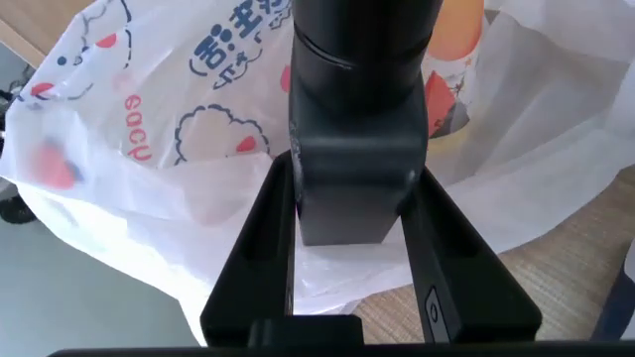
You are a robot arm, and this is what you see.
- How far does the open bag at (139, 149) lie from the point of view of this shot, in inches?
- 9.1 in
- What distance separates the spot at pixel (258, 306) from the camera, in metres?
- 0.069 m
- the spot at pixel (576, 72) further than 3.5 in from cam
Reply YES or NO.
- YES
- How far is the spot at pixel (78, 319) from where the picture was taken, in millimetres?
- 1095 mm
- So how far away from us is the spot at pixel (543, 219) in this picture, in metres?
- 0.134 m
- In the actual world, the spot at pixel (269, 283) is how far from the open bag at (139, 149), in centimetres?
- 19.8 cm
